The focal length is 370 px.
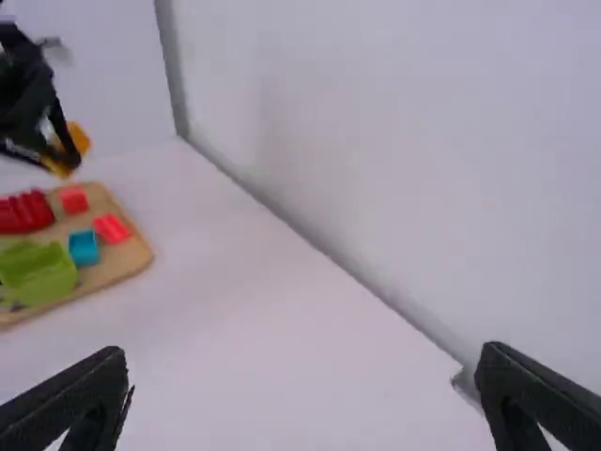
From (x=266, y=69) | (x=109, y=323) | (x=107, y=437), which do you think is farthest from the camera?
(x=266, y=69)

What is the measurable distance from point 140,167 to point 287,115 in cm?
34.3

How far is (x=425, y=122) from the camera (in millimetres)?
352

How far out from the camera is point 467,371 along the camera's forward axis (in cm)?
38.3

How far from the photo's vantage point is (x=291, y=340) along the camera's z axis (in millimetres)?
396

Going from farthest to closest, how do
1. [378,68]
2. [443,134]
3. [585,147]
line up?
1. [378,68]
2. [443,134]
3. [585,147]

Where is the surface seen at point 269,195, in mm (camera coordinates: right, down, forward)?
(-56, -58, 630)

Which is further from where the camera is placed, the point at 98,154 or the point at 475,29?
the point at 98,154

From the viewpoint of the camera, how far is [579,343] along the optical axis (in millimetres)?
300

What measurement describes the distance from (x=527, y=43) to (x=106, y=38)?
26.37 inches

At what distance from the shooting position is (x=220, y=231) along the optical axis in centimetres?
54.7

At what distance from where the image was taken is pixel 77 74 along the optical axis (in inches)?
25.37

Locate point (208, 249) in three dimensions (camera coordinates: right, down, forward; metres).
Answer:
(-0.130, 0.027, 0.513)

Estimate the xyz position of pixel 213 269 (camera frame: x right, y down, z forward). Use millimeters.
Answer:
(-114, 51, 479)

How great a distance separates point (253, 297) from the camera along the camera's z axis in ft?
1.457

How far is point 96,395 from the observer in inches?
3.21

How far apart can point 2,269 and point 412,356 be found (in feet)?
1.503

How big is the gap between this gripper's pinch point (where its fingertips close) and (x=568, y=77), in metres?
0.279

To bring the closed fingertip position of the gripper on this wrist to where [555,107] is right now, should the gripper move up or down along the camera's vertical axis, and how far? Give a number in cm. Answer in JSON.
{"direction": "up", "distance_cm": 12.3}

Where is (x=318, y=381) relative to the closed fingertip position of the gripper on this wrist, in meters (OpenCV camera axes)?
(0.016, 0.113, 0.262)

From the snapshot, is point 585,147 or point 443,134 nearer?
point 585,147

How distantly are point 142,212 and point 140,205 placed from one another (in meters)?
0.024

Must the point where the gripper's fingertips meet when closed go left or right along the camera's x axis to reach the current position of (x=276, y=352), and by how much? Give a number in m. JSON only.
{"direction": "left", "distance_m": 0.027}

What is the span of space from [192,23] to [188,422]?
64.2 centimetres

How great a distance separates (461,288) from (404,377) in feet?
0.352

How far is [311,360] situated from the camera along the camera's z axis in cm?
37.6

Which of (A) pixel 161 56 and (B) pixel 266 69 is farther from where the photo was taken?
(A) pixel 161 56
